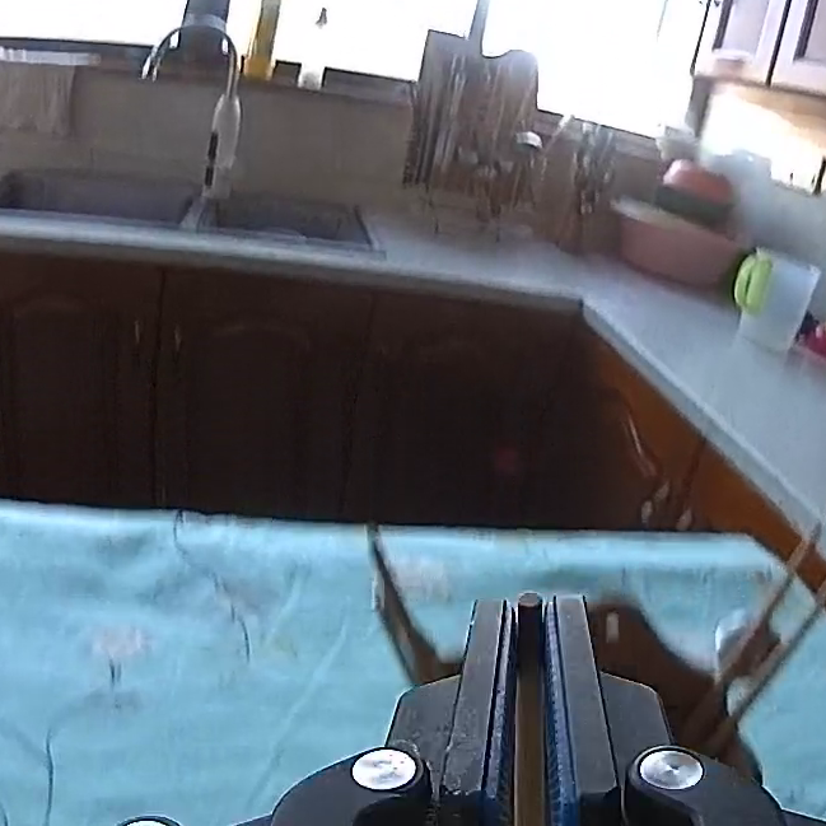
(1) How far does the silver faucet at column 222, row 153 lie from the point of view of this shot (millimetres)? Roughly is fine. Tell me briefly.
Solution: 1455 millimeters or so.
